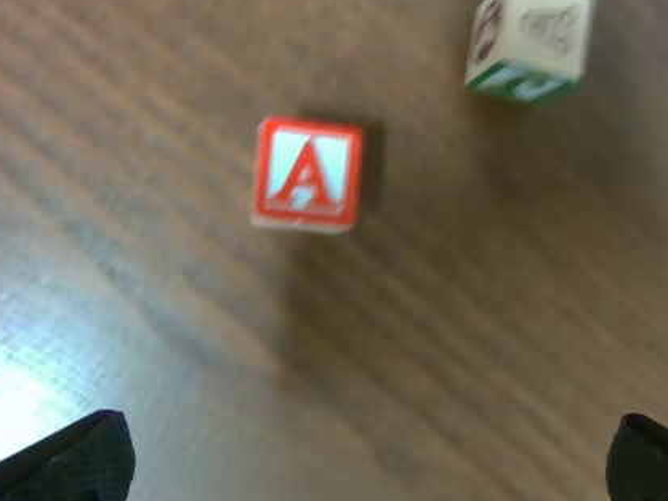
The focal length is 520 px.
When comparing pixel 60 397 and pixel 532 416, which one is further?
pixel 532 416

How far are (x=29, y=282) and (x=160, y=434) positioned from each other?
0.213ft

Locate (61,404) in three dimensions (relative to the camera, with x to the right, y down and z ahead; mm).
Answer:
(-88, 50, 172)

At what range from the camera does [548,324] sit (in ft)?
0.648

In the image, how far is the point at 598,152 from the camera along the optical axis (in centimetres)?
20.1

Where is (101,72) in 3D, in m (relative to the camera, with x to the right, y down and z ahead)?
(-0.075, -0.058, 0.174)

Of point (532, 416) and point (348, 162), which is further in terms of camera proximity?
point (532, 416)

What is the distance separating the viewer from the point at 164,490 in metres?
0.177

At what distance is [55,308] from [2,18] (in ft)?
0.304

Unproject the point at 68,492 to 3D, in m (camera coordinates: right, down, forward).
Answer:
(-0.039, 0.036, 0.079)

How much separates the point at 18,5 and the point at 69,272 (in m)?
0.086

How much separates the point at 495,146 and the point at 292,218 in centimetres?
8.9

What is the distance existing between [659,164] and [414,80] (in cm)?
10.8

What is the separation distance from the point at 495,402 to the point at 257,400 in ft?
0.293

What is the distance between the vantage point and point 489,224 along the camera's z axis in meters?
0.194

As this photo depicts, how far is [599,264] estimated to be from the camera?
0.659ft

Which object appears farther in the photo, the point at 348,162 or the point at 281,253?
the point at 281,253

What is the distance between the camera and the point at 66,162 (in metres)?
0.172

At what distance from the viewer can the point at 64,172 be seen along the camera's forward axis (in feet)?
0.565

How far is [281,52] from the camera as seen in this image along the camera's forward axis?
182 mm

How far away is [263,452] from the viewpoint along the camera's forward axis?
0.596ft
